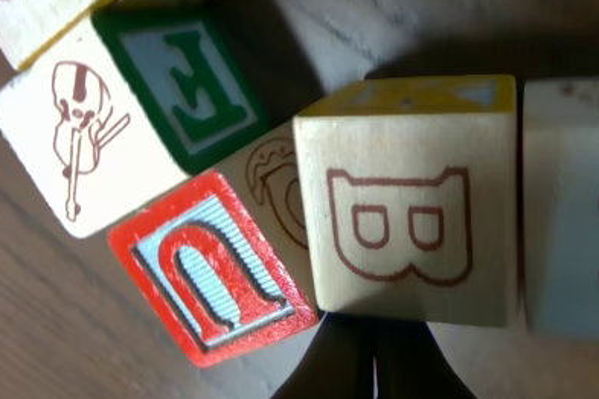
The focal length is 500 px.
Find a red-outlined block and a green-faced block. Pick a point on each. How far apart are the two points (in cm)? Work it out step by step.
Red-outlined block: at (191, 247), depth ≈ 8.5 cm
Green-faced block: at (163, 43), depth ≈ 8.8 cm
Gap in the image plane ≈ 3.6 cm
Depth gap = 8.8 - 8.5 = 0.3 cm
Straight-line distance = √(gap in the image plane² + depth gap²) = √(3.6² + 0.3²) = 3.6 cm
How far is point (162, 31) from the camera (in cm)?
8.9
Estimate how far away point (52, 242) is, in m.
0.134
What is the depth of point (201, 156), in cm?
8.5
